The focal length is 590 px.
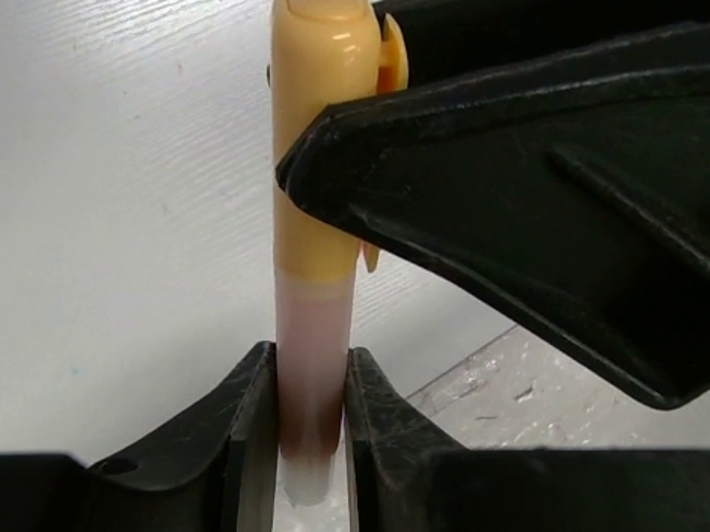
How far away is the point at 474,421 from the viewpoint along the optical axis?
1.429 feet

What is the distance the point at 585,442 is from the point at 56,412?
0.40 m

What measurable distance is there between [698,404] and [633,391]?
0.51 metres

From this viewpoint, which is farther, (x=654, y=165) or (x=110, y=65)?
(x=110, y=65)

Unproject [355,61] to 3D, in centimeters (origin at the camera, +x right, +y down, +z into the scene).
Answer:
(0.0, -2.7, 8.0)

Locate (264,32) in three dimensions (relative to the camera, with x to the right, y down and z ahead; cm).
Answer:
(-5.3, -13.7, 35.0)

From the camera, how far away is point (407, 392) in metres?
0.41

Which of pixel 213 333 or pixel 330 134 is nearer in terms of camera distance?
pixel 330 134

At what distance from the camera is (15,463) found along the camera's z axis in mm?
34

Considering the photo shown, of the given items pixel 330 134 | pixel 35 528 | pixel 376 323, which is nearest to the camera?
pixel 35 528

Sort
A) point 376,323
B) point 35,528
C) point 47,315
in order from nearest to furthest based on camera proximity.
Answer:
point 35,528 < point 47,315 < point 376,323

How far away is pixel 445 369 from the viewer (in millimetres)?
422

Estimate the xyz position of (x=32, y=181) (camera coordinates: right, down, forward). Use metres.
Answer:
(-0.171, -0.045, 0.307)

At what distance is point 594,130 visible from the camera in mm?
81

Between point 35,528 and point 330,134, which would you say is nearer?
point 35,528

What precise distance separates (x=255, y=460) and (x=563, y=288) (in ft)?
0.18

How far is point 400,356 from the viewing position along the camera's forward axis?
406 mm

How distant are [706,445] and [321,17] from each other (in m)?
0.59

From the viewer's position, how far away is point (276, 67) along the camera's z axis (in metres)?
0.08

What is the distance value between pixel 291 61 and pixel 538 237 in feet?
0.15

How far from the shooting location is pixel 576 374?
471mm

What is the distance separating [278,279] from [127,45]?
26.8 cm

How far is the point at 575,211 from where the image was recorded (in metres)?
0.09
